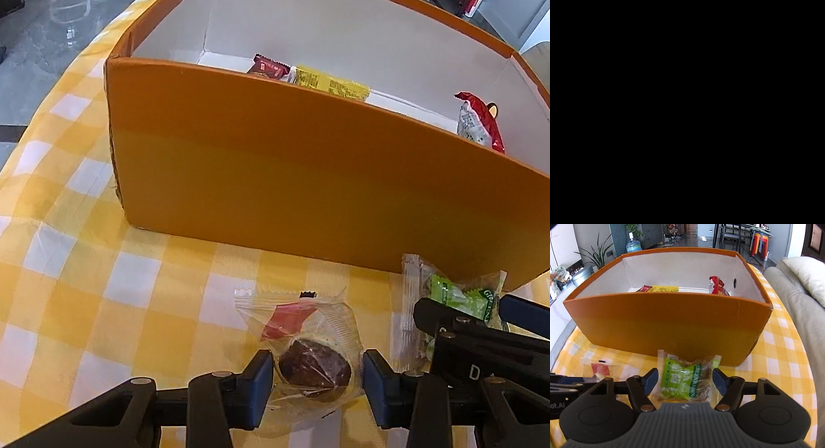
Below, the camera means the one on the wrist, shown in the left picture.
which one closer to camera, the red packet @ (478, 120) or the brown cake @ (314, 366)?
the brown cake
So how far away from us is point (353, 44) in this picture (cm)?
31.2 cm
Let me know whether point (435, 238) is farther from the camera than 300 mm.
no
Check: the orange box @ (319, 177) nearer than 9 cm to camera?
no
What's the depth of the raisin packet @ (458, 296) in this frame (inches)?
7.7 in
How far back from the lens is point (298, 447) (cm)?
16.1 cm
